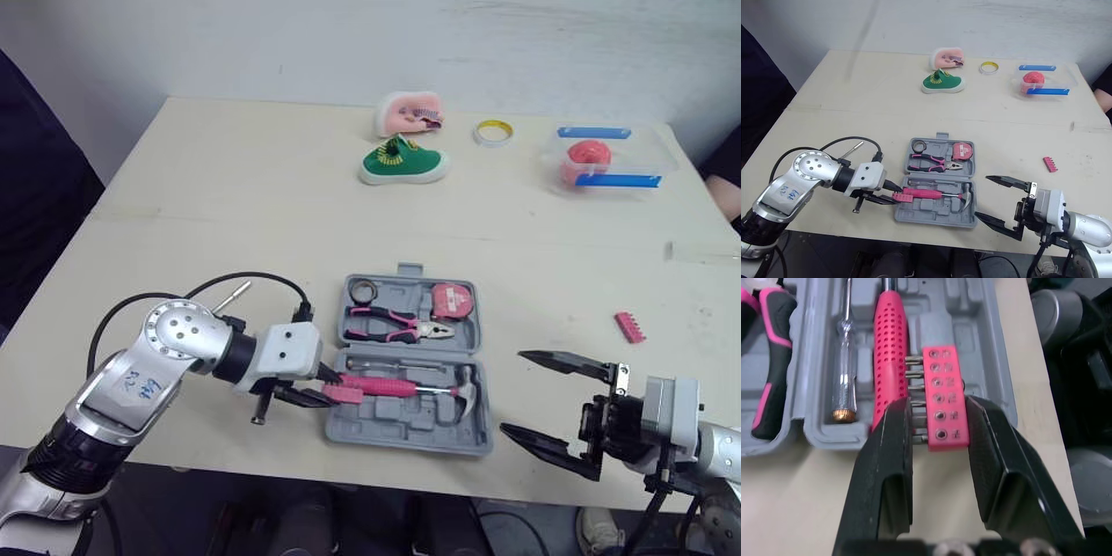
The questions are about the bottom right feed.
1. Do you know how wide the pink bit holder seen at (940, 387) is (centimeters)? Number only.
1.6
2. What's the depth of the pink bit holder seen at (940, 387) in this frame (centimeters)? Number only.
9.5
